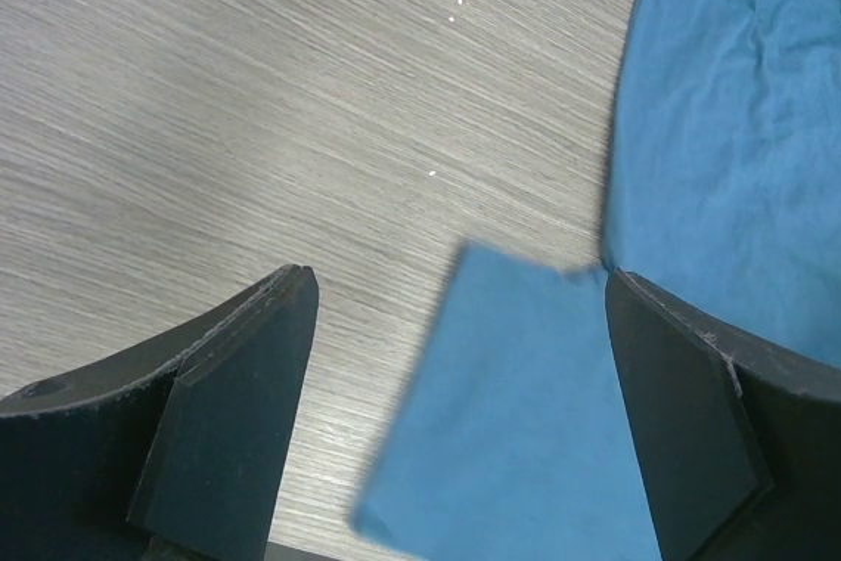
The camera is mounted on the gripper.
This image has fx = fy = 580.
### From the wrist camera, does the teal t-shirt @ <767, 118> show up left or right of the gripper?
Right.

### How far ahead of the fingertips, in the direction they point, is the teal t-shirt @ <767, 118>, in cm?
25.4 cm.

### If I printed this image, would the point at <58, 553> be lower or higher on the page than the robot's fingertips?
Lower.

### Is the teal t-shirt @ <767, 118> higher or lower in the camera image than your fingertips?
Higher.

